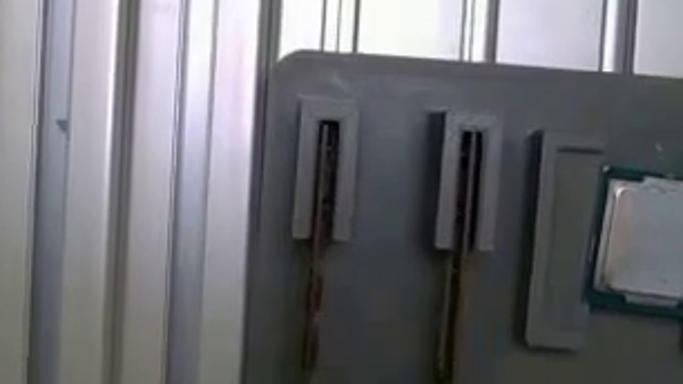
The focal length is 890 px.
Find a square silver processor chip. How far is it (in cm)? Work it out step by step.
Position in the image: (664, 224)
Edges: (652, 303), (670, 180)
Span in the image = sqrt((670 - 652)^2 + (303 - 180)^2) = 124 px
Real span: about 3.3 cm
Depth = focal length * real span / span in the image = 890 * 3.3 / 124 = 23.7 cm
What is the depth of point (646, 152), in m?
0.239
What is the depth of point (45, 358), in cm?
25.0
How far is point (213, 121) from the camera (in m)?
0.246
